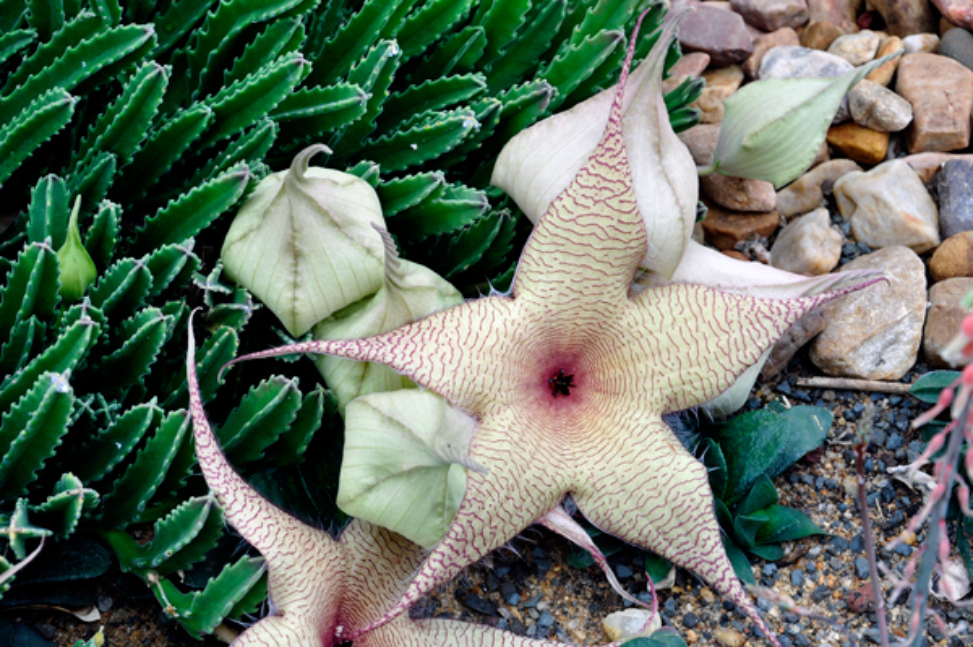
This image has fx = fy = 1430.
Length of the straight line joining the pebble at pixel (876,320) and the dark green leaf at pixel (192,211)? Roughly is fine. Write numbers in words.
thirty-two centimetres
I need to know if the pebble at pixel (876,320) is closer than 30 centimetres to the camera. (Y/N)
N
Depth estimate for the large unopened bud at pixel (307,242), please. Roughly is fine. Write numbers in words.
fifty-five centimetres
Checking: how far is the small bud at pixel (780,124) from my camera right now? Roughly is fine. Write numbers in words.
sixty-three centimetres
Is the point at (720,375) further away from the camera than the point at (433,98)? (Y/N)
N
